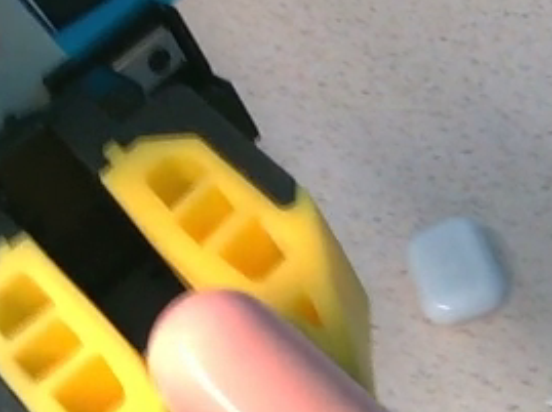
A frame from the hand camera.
Q: How much distance lies between the spot at pixel (271,42) and the spot at pixel (183,136), point to point (centimeters)? A rough figure will do.
A: approximately 47 cm
Q: Where along the depth axis is the spot at pixel (503,396), counting from the camera (centimeters)? A rough figure will do.
A: approximately 39 cm
Q: What depth would a depth sensor at the camera report for the spot at pixel (271,42) (centimeters)? A rough figure will do.
A: approximately 61 cm
Q: the depth at the spot at pixel (499,390) (centimeters)? A rough figure will do.
A: approximately 39 cm
Q: how far away is the spot at pixel (493,183) from the spot at pixel (499,390)
Use centimeters. A rough figure will do.
A: approximately 13 cm
Q: Please identify which of the spot at pixel (413,378) and the spot at pixel (239,177) is nearest the camera.
A: the spot at pixel (239,177)
